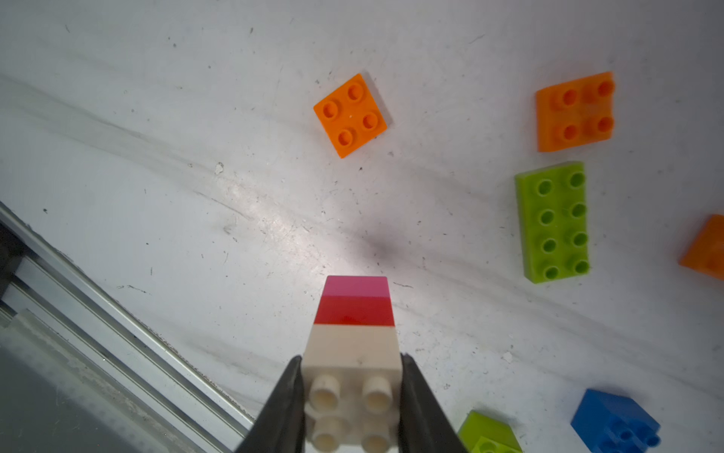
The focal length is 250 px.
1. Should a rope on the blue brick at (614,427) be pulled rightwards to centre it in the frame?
no
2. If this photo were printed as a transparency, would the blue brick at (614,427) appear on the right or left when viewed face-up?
right
